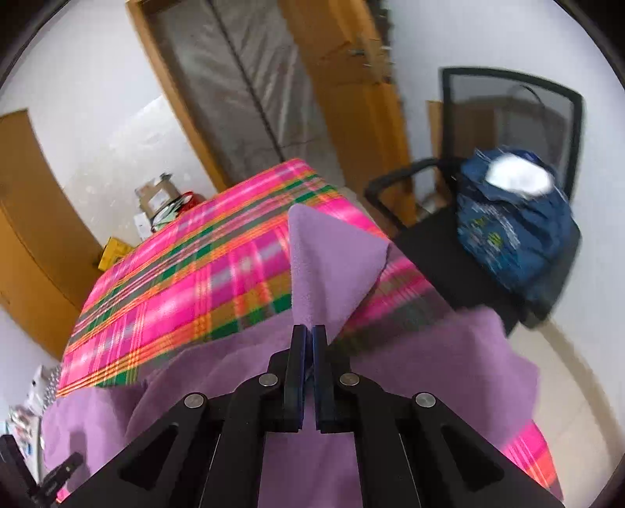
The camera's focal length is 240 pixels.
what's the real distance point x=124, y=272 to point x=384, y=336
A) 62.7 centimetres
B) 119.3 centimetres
A)
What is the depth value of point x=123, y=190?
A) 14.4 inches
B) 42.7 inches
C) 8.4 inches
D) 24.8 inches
B)
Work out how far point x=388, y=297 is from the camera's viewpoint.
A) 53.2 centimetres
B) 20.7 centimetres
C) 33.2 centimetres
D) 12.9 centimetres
B)
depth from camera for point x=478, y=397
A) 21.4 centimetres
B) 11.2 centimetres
B)
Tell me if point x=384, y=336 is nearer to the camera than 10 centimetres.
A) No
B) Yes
A)
